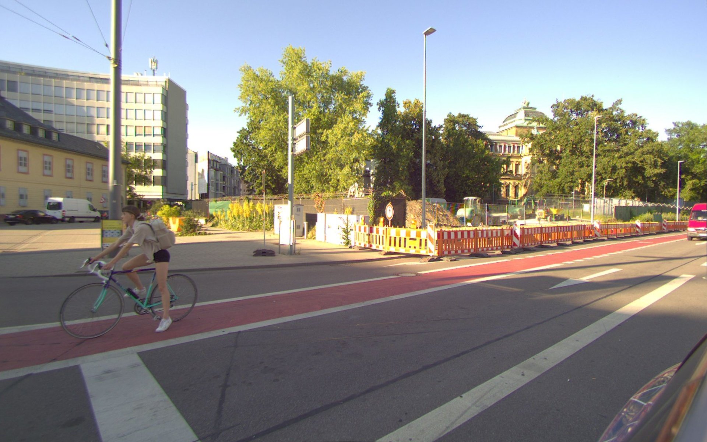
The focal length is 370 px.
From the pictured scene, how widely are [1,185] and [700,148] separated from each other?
113 metres

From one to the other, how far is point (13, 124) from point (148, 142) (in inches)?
1269

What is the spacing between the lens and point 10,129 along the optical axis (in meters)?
41.7

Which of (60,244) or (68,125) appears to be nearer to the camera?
(60,244)

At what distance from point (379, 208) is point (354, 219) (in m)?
3.20

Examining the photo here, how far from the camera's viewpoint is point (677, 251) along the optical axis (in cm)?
1515

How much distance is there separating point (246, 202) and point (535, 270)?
23019 millimetres

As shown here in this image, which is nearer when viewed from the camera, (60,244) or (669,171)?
(60,244)

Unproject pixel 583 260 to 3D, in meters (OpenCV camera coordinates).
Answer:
(7.88, 1.42, 12.27)

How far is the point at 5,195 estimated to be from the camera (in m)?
39.9

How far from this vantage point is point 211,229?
26.9 meters

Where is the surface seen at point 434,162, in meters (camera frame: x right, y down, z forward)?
(12.83, -7.78, 54.83)

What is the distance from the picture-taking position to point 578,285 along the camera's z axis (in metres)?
7.81

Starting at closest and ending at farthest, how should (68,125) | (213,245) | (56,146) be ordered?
(213,245) < (56,146) < (68,125)

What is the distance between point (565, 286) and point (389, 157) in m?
45.8

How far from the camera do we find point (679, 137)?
255ft

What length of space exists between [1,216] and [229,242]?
39210mm

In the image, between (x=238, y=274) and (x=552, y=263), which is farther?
(x=552, y=263)

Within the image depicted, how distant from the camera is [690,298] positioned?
667 centimetres

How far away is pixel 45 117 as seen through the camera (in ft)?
229

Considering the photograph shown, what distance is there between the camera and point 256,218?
26.7 m

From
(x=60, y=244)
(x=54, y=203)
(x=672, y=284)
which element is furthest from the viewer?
(x=54, y=203)

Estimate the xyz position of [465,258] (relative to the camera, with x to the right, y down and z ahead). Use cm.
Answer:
(431, 146, 1343)
